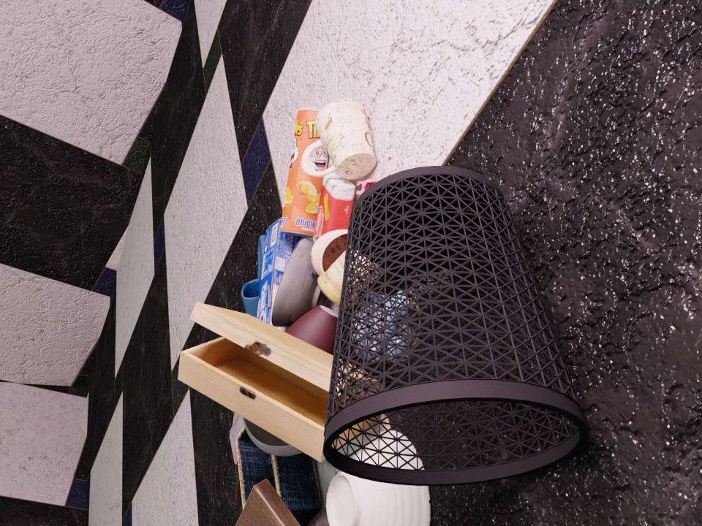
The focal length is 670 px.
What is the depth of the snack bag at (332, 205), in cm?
102.9
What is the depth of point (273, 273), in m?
1.116
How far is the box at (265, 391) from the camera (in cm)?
88.4
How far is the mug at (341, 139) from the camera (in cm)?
100.2
